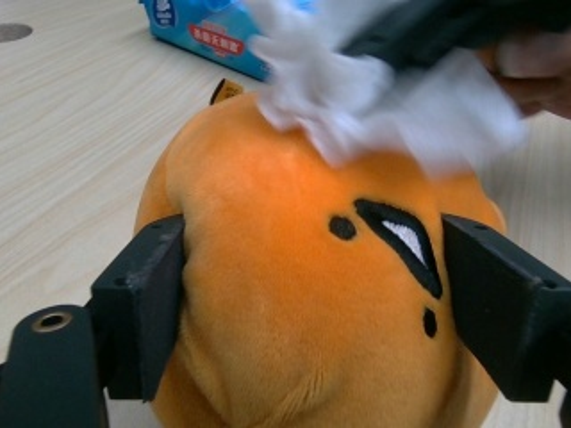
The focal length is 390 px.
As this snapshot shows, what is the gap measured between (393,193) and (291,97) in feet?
0.110

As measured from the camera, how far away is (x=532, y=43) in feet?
0.411

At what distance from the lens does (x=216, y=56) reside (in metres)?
0.334

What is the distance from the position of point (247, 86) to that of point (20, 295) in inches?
8.77

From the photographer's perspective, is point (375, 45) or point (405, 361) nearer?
point (405, 361)

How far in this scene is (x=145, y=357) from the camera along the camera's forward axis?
0.068m

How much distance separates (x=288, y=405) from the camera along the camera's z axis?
0.229 feet

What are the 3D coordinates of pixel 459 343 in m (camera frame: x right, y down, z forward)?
(0.038, 0.028, 0.085)

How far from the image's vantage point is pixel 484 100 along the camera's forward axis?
106 mm

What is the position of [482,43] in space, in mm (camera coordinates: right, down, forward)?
(56, -48, 110)

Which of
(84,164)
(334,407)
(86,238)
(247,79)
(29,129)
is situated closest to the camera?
(334,407)

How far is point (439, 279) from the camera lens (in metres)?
0.087

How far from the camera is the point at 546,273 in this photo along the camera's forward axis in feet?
0.225

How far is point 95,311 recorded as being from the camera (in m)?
0.065

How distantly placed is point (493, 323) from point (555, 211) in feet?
0.687

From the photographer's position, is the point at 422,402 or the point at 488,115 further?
the point at 488,115

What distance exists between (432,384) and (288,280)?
35 millimetres

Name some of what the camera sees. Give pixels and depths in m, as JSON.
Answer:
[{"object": "toy", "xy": [293, 266], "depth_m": 0.077}]
